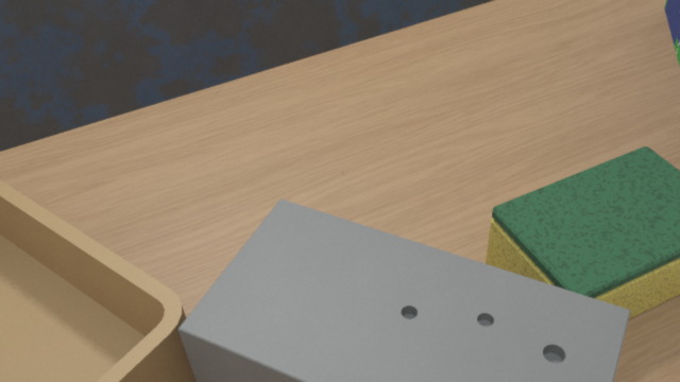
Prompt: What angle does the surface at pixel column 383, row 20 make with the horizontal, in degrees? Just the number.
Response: 90

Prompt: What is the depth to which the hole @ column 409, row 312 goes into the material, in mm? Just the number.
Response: 5

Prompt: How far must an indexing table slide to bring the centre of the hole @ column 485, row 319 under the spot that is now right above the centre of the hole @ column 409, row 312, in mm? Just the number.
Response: 28

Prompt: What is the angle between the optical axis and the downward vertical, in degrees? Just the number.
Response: 47

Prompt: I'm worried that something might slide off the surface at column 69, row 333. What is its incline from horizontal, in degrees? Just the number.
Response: 0

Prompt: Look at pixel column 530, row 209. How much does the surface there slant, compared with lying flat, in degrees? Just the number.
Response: 0

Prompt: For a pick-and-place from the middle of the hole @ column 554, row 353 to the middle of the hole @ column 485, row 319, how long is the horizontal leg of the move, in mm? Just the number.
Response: 26

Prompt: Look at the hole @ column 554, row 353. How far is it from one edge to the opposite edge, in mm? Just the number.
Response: 8

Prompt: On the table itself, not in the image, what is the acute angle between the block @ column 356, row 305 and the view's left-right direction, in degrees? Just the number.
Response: 27

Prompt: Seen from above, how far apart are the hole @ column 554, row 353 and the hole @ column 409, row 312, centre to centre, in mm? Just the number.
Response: 53

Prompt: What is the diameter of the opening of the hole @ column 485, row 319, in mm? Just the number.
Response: 6

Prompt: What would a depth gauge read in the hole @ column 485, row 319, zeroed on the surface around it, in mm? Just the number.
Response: 4

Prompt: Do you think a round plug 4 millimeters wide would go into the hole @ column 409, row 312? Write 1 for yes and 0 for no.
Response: 1

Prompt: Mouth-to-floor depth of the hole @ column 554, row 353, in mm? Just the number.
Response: 5

